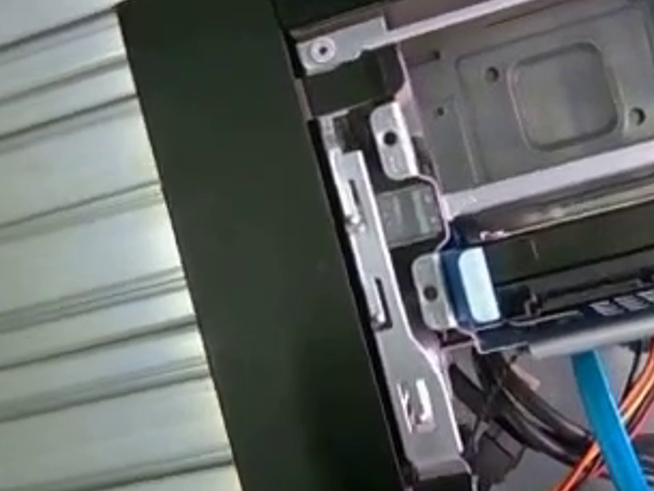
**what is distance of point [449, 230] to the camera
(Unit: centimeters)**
approx. 19.7 cm

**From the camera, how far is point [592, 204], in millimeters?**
approx. 197 mm

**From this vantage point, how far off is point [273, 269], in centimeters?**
approx. 18.5 cm

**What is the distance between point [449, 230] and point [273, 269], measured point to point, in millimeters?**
approx. 42 mm

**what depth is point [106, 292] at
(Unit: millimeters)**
approx. 374 mm

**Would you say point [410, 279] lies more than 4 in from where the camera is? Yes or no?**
yes

